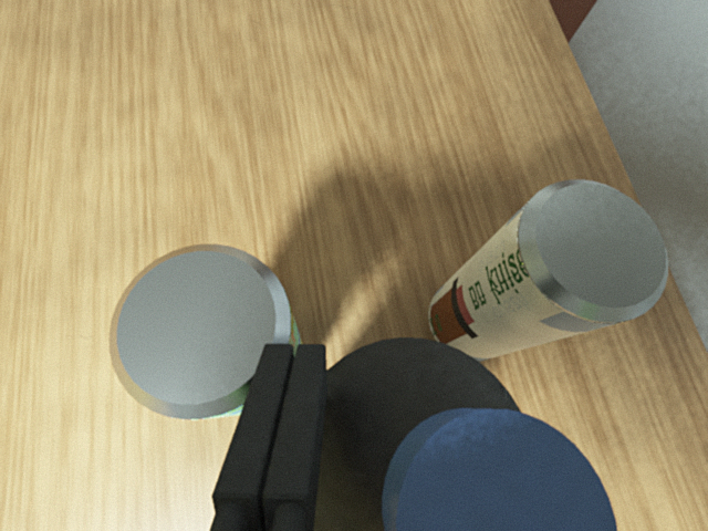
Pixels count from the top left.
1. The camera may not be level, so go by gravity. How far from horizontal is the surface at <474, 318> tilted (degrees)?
90
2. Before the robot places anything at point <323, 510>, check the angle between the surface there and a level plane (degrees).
61
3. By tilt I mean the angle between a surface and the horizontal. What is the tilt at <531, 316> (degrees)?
90
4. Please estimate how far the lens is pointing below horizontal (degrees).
71
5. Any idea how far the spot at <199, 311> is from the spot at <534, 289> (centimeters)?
10.8
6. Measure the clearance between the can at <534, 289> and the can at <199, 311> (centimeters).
7.9
